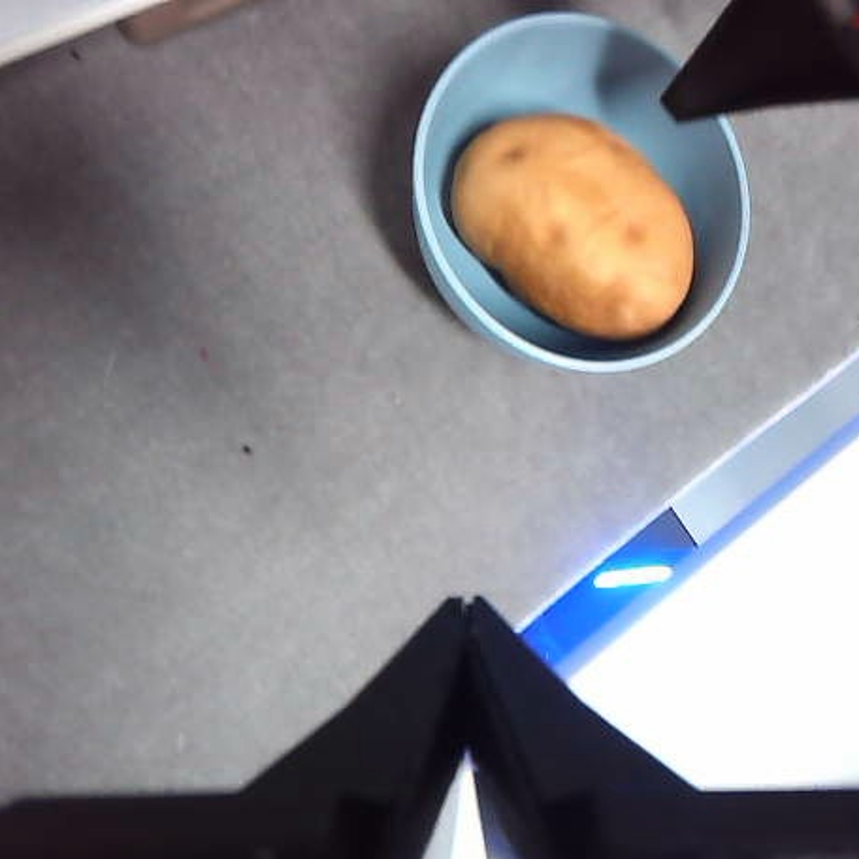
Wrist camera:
1. Give me the range from the camera to the potato. Give it in cm.
28.7
2. Relative to where the hand is now, is the bowl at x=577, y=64 left or right?
right
3. Should the TCP slide left or right to align with the potato?
right
4. What is the projected distance from the fingertips to the bowl along the approach direction in cm?
23.1
5. Gripper frame: the bowl's up/down offset from the tool axis in cm?
up: 9.4
